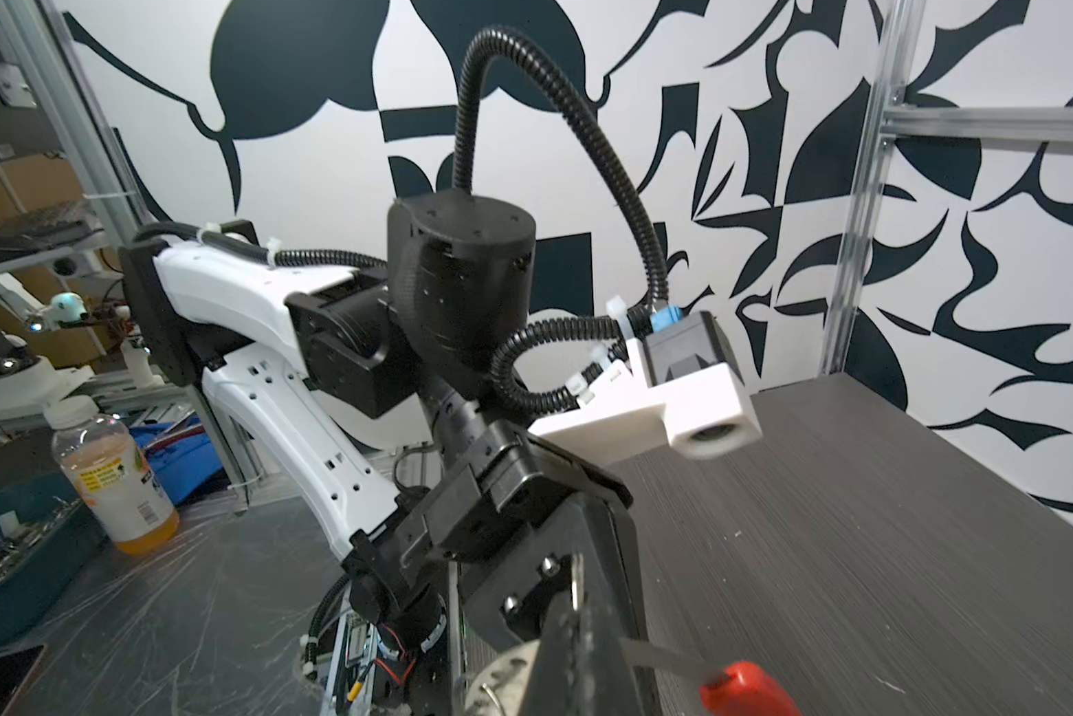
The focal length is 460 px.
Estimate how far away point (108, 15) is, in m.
0.47
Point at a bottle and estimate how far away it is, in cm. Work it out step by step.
Pixel: (96, 454)
Edges: (60, 400), (160, 545)
Size in pixels = √((160 - 60)² + (545 - 400)²) = 176 px
Actual size ≈ 20.3 cm
Distance from the camera = focal length · actual size / size in pixels = 460 · 20.3 / 176 = 53.1 cm
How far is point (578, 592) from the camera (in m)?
0.15
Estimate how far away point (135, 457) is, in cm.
57.5
